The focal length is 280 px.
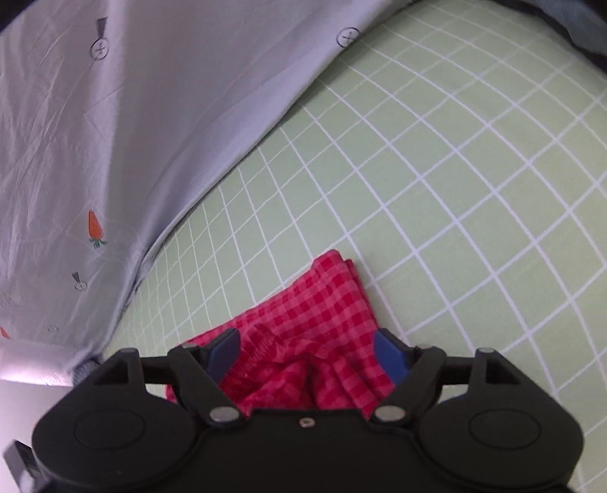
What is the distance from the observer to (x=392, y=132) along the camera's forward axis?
0.23 meters

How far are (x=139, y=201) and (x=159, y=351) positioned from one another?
23.1 centimetres

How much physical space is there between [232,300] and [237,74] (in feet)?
0.89

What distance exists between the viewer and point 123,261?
0.43 metres

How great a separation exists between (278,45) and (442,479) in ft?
1.24

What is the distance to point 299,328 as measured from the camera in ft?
0.74

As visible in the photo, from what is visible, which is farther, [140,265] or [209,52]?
[140,265]

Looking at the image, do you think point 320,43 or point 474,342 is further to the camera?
point 320,43

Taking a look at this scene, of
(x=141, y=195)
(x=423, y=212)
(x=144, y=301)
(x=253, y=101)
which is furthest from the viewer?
(x=144, y=301)

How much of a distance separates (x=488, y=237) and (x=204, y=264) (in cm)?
31.5

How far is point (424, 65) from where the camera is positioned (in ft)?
0.73

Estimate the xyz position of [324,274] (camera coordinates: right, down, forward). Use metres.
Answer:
(0.011, 0.009, 0.220)

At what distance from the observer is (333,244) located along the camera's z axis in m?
0.24

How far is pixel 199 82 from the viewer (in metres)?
0.27

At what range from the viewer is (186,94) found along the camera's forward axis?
277mm

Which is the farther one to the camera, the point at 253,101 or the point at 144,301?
the point at 144,301

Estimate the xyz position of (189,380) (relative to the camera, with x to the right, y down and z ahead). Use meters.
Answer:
(-0.033, 0.033, 0.069)

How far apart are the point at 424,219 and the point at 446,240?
2.5 cm

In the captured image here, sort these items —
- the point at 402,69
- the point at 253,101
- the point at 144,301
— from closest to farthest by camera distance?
the point at 402,69
the point at 253,101
the point at 144,301

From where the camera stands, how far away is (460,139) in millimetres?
191

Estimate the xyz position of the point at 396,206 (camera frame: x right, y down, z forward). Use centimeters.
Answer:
(6.8, -4.5, 21.5)

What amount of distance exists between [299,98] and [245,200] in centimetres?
14.8

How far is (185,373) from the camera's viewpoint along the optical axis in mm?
73
